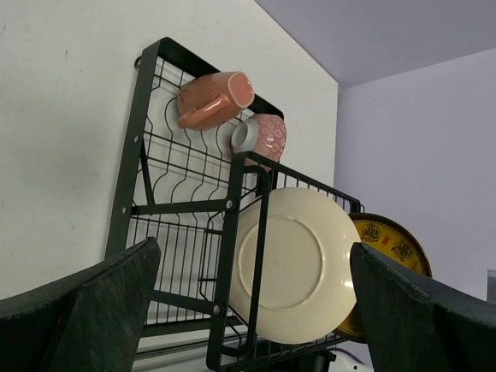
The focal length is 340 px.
Say whether the mug @ (212, 98) is left of the gripper.
Yes

Relative distance to fingertips: is the yellow plate @ (380, 231) or the rack @ (184, 191) closer?
yellow plate

Quick check: fingertips to the mug @ (212, 98), along the approach axis, how far (centimetres)? Leave out the unit.
34.7

